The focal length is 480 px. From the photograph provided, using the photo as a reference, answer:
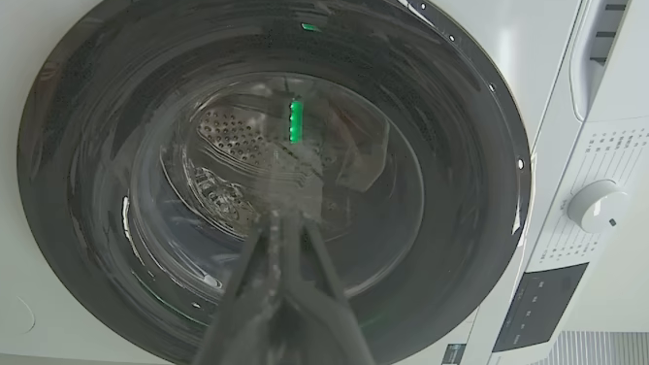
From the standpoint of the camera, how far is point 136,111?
0.424 m

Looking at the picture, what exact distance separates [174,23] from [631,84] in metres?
0.405

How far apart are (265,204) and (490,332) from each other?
0.354 meters

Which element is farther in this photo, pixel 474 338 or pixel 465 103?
pixel 474 338

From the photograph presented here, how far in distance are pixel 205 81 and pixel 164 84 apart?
0.036 metres

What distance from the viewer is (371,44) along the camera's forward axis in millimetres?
388

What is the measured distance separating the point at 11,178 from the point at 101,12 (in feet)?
0.797

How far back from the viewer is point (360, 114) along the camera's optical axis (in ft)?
1.485

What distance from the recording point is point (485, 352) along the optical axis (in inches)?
26.63

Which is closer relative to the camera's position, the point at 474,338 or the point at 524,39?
the point at 524,39

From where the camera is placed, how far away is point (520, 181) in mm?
450

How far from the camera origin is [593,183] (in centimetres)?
51.1

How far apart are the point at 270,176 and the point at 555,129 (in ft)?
0.957

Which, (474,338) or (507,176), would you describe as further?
(474,338)

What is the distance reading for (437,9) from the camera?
1.236ft

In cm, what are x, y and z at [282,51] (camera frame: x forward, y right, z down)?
(39.5, -3.5, -10.8)

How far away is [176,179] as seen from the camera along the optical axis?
520 millimetres

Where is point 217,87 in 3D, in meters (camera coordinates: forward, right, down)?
(0.424, -0.096, -0.085)

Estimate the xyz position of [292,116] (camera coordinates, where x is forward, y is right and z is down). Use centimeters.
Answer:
(48.1, -3.3, -6.6)

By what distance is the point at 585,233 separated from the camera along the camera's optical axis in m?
0.557

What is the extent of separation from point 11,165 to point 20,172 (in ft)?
0.195
